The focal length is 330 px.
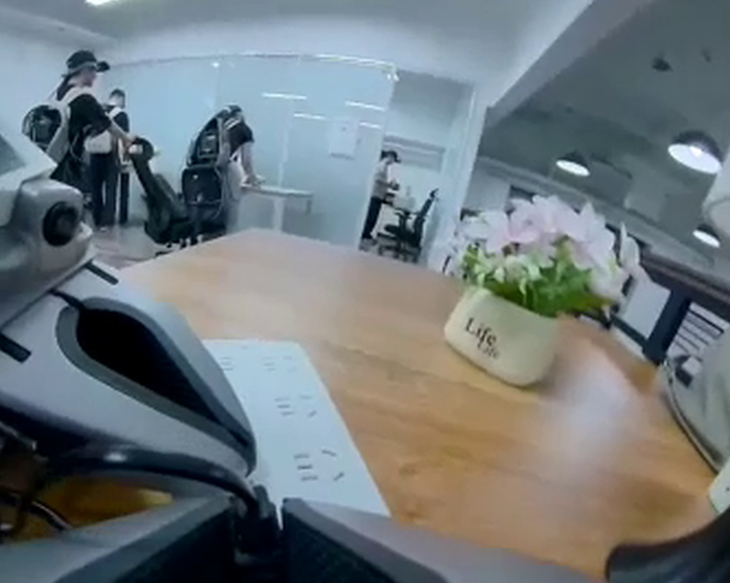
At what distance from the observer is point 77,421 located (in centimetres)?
6.4

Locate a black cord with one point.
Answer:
(137, 465)

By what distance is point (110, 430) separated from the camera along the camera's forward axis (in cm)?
7.1

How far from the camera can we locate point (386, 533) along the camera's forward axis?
7.4 centimetres

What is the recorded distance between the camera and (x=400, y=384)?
0.289 metres

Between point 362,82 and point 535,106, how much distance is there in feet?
9.146

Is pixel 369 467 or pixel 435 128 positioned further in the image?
pixel 435 128

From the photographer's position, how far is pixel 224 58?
3608 millimetres

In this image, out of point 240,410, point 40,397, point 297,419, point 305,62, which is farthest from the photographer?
point 305,62

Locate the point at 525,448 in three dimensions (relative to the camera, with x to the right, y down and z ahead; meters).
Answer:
(0.134, 0.119, 0.253)

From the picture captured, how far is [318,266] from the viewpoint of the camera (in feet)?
1.988

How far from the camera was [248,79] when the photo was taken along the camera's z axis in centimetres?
366.5

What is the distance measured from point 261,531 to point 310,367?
0.135 metres

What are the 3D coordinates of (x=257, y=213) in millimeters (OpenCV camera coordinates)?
(-1046, -812, 3232)

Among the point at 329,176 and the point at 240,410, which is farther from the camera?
the point at 329,176

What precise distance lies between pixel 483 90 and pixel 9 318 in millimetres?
4412

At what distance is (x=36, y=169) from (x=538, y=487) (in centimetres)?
33.1

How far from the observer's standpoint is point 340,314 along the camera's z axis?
40.6cm
